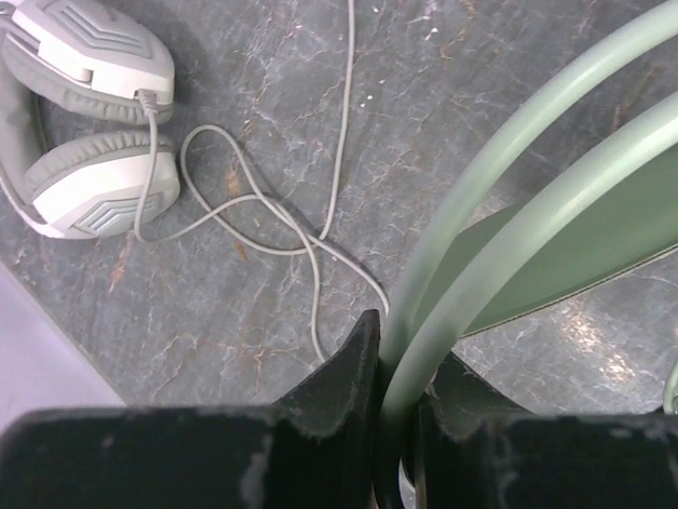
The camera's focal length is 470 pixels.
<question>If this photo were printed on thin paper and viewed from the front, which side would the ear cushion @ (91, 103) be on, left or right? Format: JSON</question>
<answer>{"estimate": "left"}</answer>
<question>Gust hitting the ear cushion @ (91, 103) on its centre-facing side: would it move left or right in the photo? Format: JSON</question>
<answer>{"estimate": "left"}</answer>
